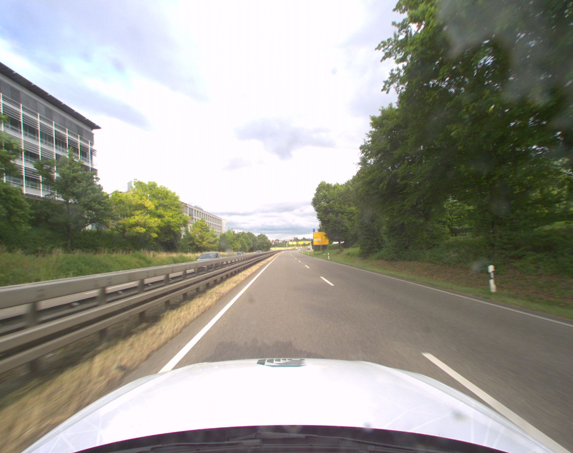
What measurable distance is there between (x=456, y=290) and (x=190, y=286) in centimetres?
919

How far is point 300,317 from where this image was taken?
6403 millimetres

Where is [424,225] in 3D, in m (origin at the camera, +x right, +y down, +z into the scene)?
(11.01, -0.02, 23.85)

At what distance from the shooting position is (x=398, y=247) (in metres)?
25.9

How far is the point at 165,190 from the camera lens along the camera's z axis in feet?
161

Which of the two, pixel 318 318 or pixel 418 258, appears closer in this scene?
pixel 318 318

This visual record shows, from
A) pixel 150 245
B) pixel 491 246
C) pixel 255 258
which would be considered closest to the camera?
pixel 491 246

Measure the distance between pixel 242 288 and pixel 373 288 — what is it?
5.03m

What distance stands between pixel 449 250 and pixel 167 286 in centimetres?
1913

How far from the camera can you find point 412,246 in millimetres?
24687

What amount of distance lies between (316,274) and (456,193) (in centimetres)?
912

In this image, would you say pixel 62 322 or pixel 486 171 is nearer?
pixel 62 322

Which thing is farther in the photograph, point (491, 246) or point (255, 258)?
point (255, 258)

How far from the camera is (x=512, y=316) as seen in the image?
6.47 meters

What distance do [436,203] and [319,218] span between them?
118 feet

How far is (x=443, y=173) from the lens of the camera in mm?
19094

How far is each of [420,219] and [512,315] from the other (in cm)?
2079

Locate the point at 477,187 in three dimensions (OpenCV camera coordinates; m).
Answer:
(10.71, -2.08, 17.01)

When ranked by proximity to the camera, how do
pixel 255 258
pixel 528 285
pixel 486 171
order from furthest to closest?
pixel 255 258
pixel 486 171
pixel 528 285

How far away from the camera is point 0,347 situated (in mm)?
2497

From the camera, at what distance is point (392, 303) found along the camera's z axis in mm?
7959

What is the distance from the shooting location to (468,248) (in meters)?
16.6

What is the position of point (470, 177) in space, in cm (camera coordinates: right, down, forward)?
(977, -250, 1613)
